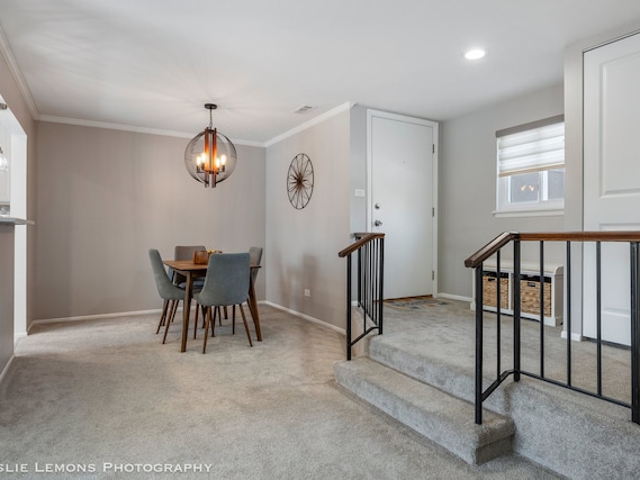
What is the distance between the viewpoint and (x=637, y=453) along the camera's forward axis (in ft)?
5.25

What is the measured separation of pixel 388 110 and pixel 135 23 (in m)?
2.67

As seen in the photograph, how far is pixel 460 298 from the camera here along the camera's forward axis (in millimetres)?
4666

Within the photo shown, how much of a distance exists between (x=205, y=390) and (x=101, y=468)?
0.93 metres

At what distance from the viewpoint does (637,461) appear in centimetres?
160

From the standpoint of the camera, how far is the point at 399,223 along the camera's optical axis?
461 centimetres

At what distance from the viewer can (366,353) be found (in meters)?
3.08

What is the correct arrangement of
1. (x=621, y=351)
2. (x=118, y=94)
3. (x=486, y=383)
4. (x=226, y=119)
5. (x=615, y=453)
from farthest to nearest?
(x=226, y=119)
(x=118, y=94)
(x=621, y=351)
(x=486, y=383)
(x=615, y=453)

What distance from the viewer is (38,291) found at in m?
4.78

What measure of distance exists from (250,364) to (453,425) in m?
1.79

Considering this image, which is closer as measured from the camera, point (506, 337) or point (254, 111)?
point (506, 337)

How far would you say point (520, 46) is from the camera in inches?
116

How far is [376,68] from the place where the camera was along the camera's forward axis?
11.0ft

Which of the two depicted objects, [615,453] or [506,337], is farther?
[506,337]

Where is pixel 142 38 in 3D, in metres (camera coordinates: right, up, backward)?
(-1.24, 1.41, -2.85)

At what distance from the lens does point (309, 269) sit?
5.01 meters

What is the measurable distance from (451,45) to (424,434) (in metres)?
2.60

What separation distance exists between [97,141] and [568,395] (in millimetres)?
5376

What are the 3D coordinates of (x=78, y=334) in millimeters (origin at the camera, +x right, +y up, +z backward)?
(-2523, -986, -4246)

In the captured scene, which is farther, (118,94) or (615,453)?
(118,94)

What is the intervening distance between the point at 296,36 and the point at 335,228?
2.13m

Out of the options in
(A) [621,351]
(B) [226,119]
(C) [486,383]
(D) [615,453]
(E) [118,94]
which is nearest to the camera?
(D) [615,453]

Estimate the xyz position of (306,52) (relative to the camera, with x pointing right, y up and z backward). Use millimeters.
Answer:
(-102, 1424, -3082)
